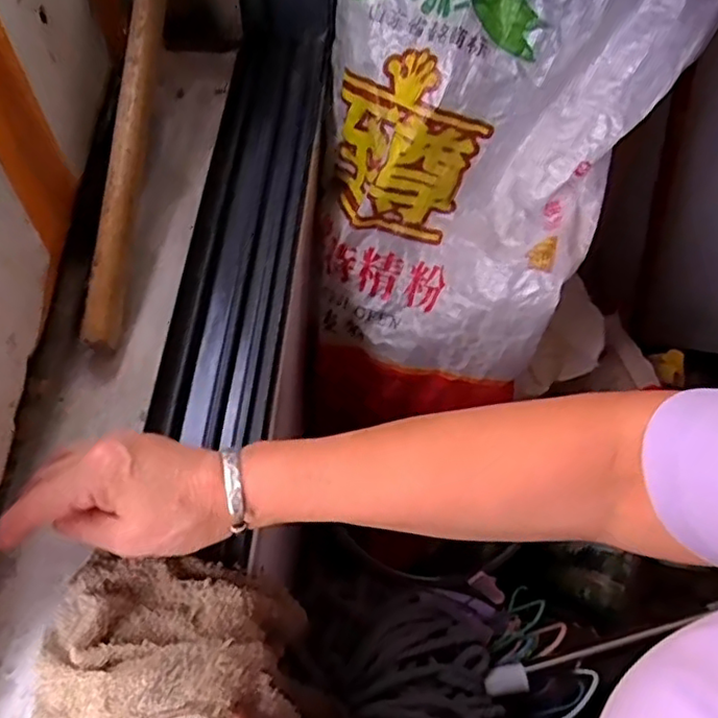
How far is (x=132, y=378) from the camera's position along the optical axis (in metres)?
0.496

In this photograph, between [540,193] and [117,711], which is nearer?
[117,711]

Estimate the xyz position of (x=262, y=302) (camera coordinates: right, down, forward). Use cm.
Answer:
(-7.5, -4.3, 51.2)

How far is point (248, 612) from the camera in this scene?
375 millimetres

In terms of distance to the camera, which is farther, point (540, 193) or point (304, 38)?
point (304, 38)

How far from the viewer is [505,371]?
0.594 m

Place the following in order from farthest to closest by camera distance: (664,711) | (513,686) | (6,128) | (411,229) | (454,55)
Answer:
(513,686)
(411,229)
(454,55)
(6,128)
(664,711)

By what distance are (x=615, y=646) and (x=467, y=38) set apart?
0.626 m

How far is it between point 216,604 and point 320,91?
48.9 cm

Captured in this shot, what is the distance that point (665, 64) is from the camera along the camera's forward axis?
501 mm

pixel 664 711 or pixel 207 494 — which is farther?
pixel 207 494

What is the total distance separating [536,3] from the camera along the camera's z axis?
49.4 cm

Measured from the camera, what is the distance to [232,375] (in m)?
0.486

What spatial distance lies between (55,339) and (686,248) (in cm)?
123.2

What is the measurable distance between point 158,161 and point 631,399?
48.3 centimetres

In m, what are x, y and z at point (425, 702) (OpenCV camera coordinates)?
(0.064, 0.332, 0.616)

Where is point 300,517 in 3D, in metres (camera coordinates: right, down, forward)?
(-0.032, 0.085, 0.348)

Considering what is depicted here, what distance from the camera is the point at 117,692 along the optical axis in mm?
322

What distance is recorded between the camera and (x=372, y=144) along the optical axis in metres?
0.583

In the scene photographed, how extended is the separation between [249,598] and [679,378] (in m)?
0.787

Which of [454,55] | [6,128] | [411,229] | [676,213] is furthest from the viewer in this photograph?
[676,213]

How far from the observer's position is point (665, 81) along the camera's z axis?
1.673 feet

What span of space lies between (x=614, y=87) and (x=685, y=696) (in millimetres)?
445
